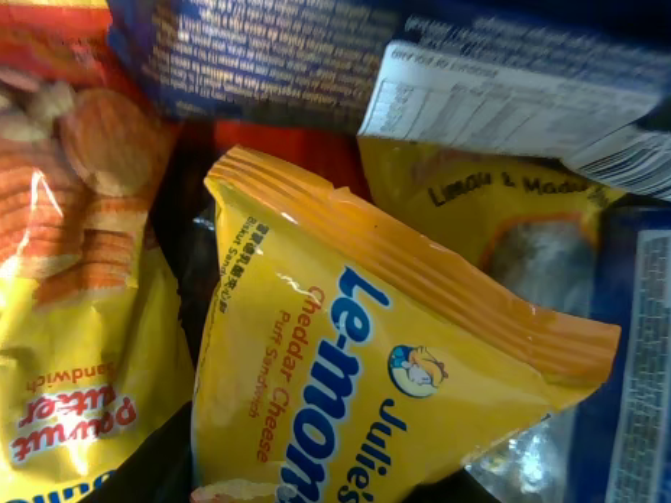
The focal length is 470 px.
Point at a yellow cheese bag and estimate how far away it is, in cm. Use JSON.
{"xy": [373, 377], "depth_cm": 6.2}
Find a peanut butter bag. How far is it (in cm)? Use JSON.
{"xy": [26, 289], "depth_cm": 7.5}
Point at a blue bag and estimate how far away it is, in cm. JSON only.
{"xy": [256, 58], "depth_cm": 7.3}
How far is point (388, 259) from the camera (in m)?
0.066
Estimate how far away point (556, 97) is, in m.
0.070
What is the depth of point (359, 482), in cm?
6.4
